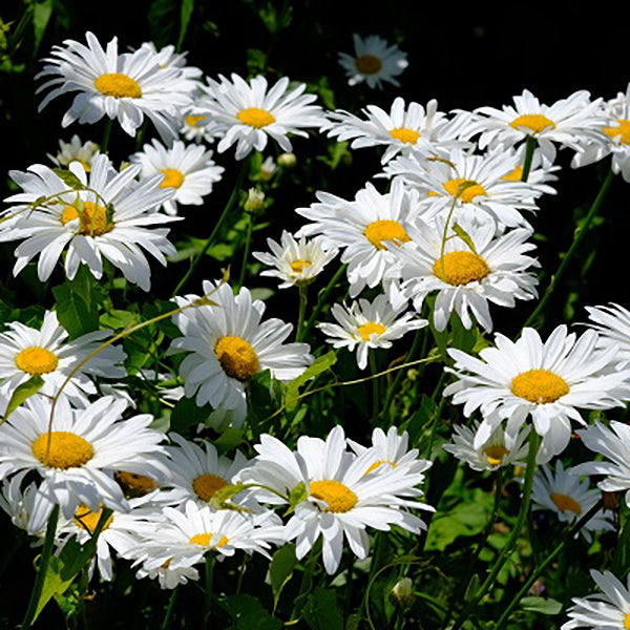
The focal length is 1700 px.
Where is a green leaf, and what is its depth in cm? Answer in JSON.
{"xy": [307, 377], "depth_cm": 74.5}
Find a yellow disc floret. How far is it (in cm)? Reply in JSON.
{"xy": [62, 449], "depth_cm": 63.7}
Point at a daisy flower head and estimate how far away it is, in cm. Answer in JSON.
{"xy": [116, 86], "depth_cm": 85.2}
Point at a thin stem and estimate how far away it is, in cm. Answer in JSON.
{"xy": [574, 247], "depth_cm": 84.2}
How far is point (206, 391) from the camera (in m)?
0.719
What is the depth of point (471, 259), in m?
0.751
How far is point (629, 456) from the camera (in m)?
0.701
